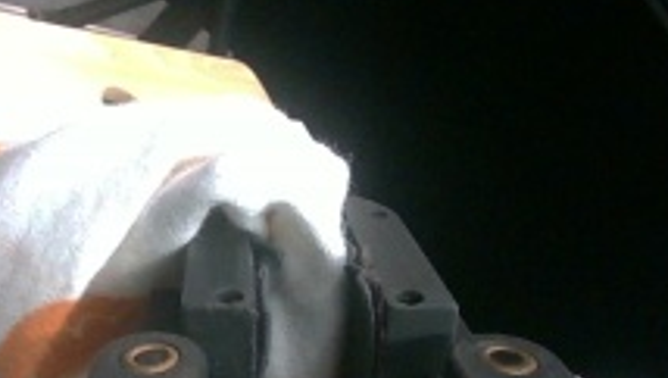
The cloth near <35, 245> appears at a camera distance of 3.7 in.
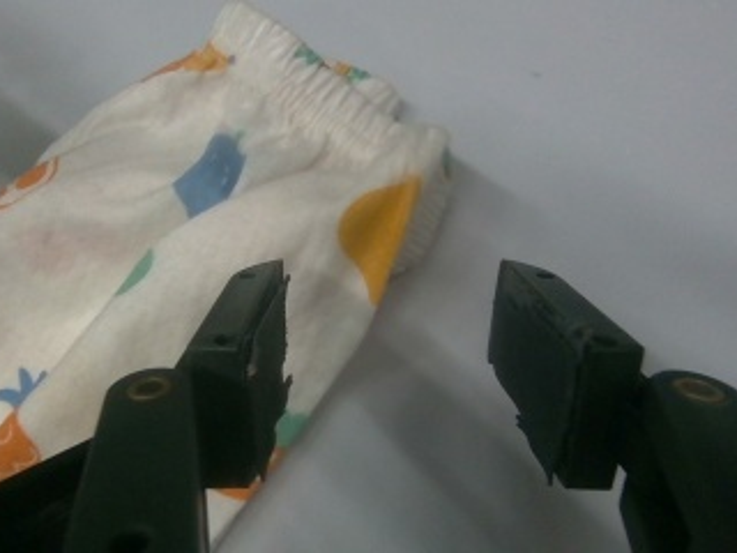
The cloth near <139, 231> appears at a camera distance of 5.2 in.
